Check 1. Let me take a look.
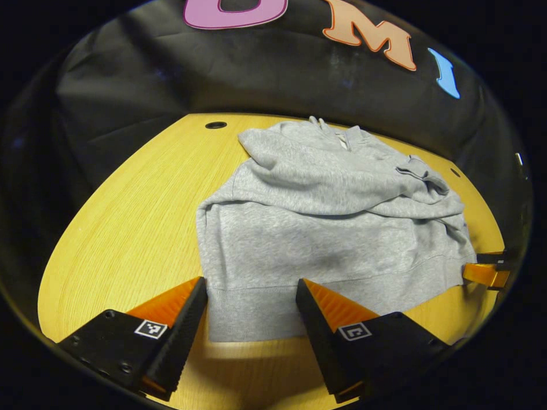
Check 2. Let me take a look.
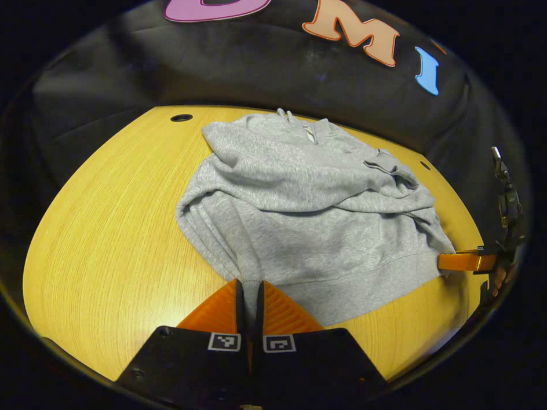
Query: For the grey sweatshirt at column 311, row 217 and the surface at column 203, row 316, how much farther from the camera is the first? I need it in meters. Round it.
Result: ~0.12m.
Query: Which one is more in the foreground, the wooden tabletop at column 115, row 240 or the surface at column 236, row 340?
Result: The surface at column 236, row 340.
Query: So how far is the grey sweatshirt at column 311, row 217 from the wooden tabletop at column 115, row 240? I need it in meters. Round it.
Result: ~0.22m.
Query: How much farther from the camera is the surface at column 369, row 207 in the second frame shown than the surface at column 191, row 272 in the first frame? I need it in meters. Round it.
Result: 0.07m.
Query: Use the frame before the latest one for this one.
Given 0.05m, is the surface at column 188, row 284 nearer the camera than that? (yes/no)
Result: No.
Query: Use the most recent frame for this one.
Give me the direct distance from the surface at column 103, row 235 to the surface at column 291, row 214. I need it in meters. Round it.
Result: ~0.22m.
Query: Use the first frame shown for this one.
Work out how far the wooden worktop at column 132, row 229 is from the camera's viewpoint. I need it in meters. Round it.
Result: ~0.17m.
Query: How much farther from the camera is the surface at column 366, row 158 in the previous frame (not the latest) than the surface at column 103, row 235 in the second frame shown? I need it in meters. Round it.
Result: 0.18m.
